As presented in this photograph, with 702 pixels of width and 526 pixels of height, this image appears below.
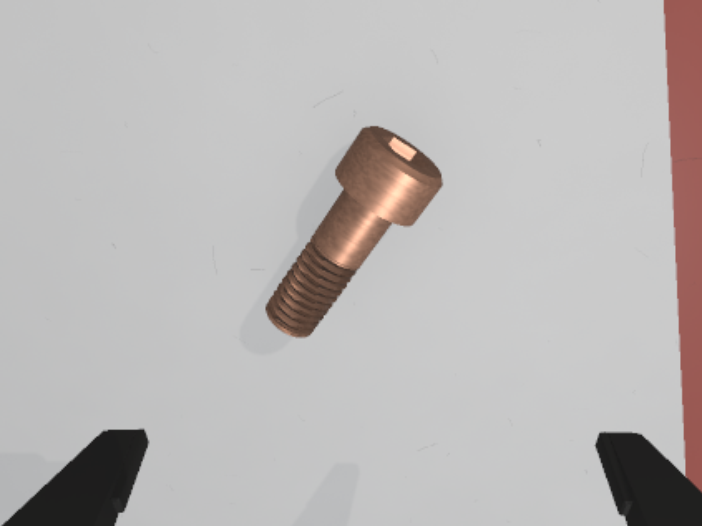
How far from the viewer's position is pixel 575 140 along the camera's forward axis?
202 mm

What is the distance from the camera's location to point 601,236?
21.8 centimetres

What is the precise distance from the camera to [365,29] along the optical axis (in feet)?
0.617

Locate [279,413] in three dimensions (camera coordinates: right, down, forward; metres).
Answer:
(-0.030, 0.064, 0.262)

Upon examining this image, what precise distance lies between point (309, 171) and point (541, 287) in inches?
3.83

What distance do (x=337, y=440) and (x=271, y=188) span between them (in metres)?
0.119

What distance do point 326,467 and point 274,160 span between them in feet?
0.470

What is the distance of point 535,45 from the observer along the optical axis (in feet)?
0.617

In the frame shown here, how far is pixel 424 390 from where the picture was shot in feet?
0.833

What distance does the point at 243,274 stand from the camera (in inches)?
9.09

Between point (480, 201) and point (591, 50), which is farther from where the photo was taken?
point (480, 201)

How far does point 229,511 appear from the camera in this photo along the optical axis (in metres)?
0.291

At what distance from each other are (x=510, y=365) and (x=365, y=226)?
0.097 meters

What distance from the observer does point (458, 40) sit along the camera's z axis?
18.8cm

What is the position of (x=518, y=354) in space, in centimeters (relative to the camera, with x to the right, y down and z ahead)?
(6.7, 3.7, 24.3)
